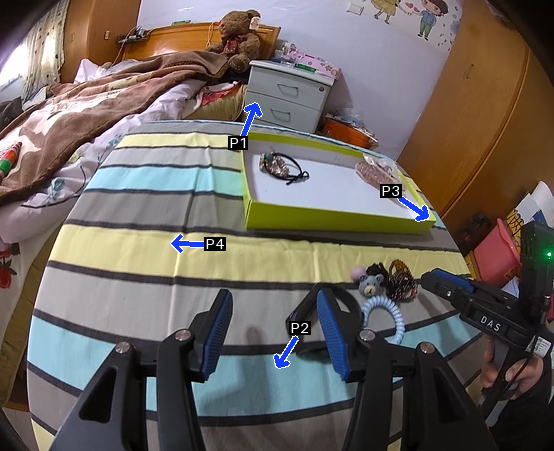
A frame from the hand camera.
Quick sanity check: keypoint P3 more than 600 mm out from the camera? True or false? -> false
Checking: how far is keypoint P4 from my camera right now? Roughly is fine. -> approx. 169 mm
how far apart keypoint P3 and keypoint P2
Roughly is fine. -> approx. 298 mm
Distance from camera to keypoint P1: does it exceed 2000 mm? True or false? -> false
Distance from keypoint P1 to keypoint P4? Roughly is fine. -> approx. 988 mm
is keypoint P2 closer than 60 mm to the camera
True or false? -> false
